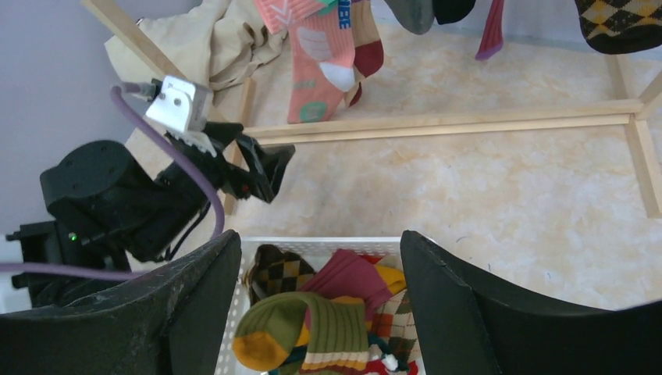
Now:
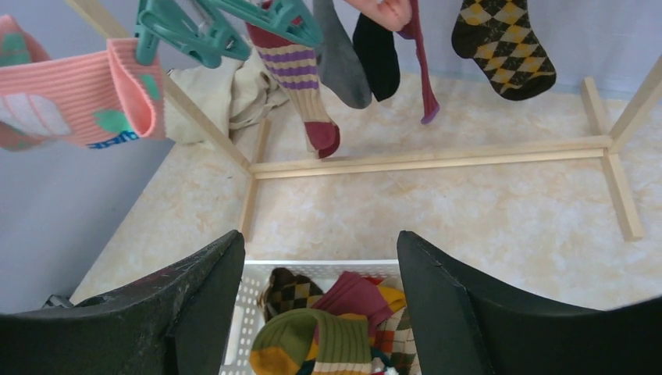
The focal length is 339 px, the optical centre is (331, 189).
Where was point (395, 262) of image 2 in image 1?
[395, 242]
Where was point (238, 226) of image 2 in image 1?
[222, 198]
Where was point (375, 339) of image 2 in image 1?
[372, 323]
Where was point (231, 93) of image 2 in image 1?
[210, 47]
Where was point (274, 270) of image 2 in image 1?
[260, 247]
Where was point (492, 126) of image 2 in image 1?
[504, 89]
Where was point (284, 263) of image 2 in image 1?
[271, 240]
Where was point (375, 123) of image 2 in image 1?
[372, 84]
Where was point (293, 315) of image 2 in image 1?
[281, 299]
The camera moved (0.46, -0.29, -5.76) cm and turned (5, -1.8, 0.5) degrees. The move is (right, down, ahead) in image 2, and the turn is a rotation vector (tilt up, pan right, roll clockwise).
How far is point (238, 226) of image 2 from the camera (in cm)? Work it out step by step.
Same point in image 1: (222, 198)
Lens distortion: small
With the camera's turn undone = (222, 198) rotated by (-5, 1.8, -0.5) degrees = (233, 228)
Shift in x = 233 − 238 = -5 px, too small to triangulate
Depth by eye ≈ 62.1 cm
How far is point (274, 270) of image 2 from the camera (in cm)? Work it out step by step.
Same point in image 1: (260, 247)
Lens distortion: small
With the camera's turn undone = (260, 247) rotated by (-5, 1.8, -0.5) degrees = (270, 278)
Shift in y = 278 − 270 = 8 px, too small to triangulate
Depth by eye ≈ 50.5 cm
